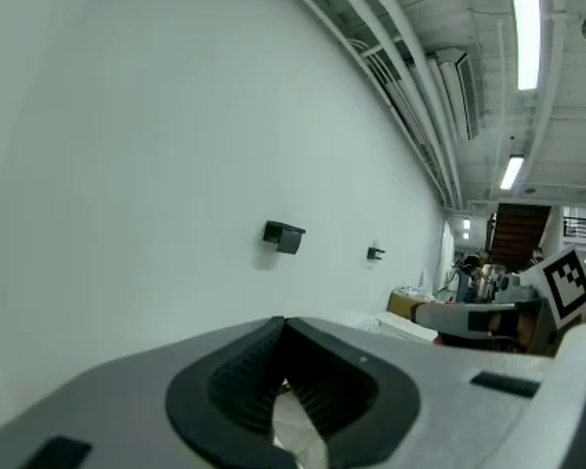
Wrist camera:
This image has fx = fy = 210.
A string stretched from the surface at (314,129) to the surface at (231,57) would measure 0.60 m.
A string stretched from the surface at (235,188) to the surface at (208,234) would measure 0.22 m.
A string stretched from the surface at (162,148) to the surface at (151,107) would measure 0.16 m.
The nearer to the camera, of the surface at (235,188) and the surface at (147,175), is the surface at (147,175).
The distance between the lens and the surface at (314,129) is 1.13 m.
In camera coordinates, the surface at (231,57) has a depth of 0.72 m.
